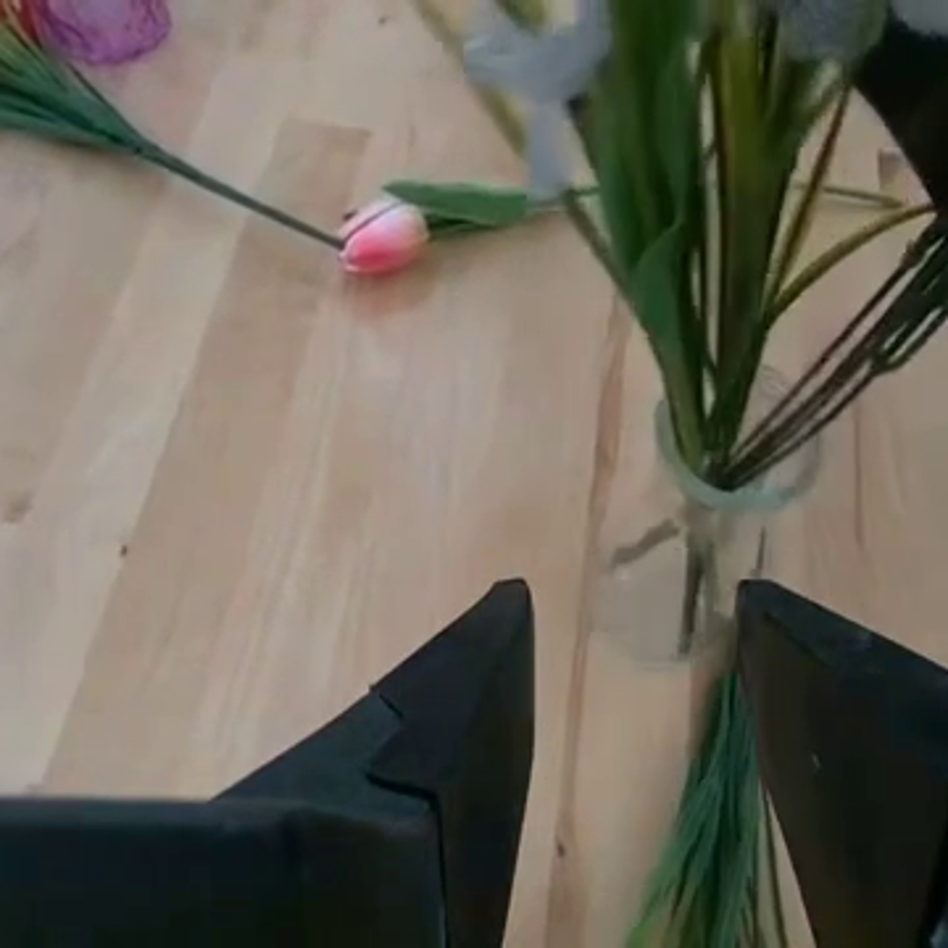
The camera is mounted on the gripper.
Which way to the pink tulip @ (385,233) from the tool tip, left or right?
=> I'd say left.
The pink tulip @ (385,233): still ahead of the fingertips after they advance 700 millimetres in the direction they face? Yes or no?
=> no
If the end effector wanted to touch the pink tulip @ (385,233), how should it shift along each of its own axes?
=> Shift 91 millimetres to the left, 29 millimetres up and 322 millimetres forward.
